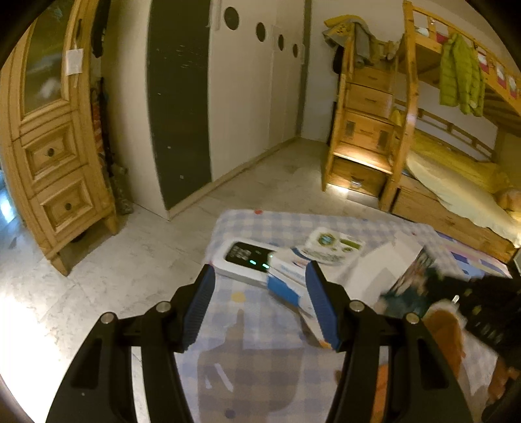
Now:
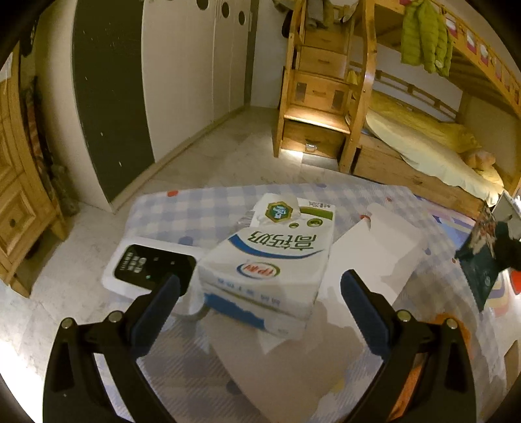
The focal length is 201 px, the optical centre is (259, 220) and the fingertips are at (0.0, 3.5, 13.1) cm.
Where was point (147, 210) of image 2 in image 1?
[239, 221]
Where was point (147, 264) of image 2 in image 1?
[251, 255]
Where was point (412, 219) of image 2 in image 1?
[430, 250]
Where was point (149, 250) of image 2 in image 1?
[252, 247]
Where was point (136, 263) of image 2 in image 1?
[243, 253]
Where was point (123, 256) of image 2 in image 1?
[231, 248]
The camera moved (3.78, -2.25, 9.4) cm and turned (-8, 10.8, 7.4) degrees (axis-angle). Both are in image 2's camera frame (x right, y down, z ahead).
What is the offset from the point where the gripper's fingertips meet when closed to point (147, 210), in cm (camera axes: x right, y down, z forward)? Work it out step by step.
Match in image 1: (239, 221)
Lens distortion: too large to triangulate
Estimated depth ≈ 20.8 cm
Right of the camera ≈ -13.1 cm
Down from the camera ≈ -1.2 cm
Offset = (right, down, depth) - fingertips = (-13.1, -1.2, 20.8) - (0.0, 3.5, 13.1) = (-13.1, -4.7, 7.7) cm
Would the fingertips close on that exact spot? no
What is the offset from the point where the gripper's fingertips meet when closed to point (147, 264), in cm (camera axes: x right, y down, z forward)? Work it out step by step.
Match in image 1: (251, 255)
Lens distortion: too large to triangulate
Estimated depth ≈ 13.7 cm
Right of the camera ≈ -8.8 cm
Down from the camera ≈ 3.4 cm
Offset = (right, down, depth) - fingertips = (-8.8, 3.4, 13.7) - (0.0, 3.5, 13.1) = (-8.8, -0.1, 0.6) cm
Would the fingertips close on that exact spot? no
